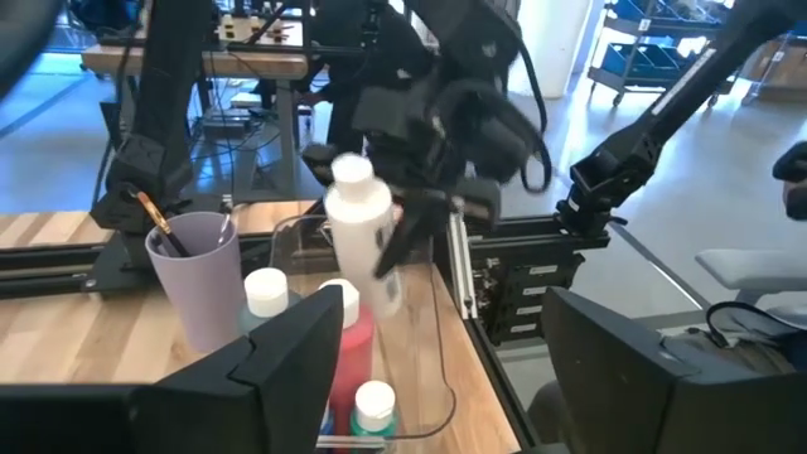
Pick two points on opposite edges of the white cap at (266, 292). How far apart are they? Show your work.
True size ~ 2.6 cm
Edges: (246, 294), (287, 290)
Size in pixels = sqrt((287 - 246)**2 + (294 - 290)**2) = 41 px
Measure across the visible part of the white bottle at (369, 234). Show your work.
True size ~ 4.5 cm
Edges: (334, 243), (392, 229)
Size in pixels = sqrt((392 - 334)**2 + (243 - 229)**2) = 60 px
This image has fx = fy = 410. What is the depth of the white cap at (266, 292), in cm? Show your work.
Distance from the camera = focal length * true size / size in pixels = 410 * 2.6 / 41 = 26.0 cm
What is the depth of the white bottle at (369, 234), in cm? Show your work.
Distance from the camera = focal length * true size / size in pixels = 410 * 4.5 / 60 = 30.8 cm
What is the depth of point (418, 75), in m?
0.386
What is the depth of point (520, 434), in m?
0.369
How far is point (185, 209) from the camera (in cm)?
47.3
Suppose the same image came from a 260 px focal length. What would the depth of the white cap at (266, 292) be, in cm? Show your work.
Distance from the camera = focal length * true size / size in pixels = 260 * 2.6 / 41 = 16.5 cm
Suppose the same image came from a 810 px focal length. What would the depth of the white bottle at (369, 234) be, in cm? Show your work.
Distance from the camera = focal length * true size / size in pixels = 810 * 4.5 / 60 = 60.8 cm
